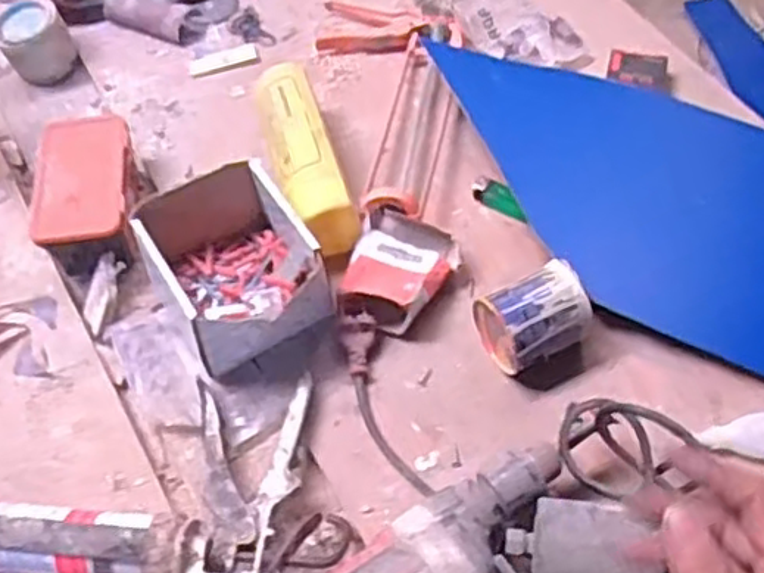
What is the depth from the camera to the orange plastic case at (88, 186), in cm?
79.3
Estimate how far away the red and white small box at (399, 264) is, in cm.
74.4
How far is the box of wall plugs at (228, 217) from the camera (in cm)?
72.1
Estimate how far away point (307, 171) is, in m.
0.768
